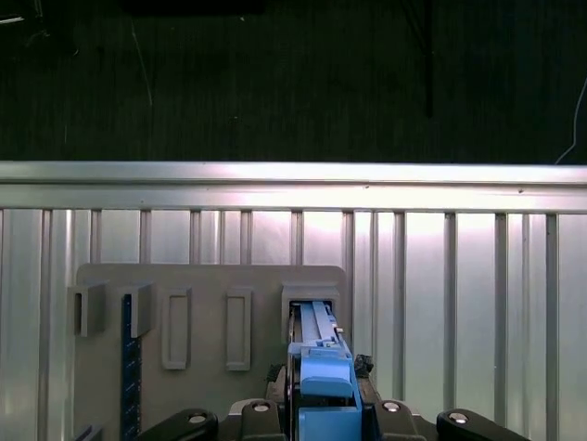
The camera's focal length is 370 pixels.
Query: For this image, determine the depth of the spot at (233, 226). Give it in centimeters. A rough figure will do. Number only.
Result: 29
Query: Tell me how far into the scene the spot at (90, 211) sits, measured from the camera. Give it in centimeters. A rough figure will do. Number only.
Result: 29
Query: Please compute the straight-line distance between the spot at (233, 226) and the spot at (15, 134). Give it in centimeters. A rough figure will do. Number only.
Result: 118
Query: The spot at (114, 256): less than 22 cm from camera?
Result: no
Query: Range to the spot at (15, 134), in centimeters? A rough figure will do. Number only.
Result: 111
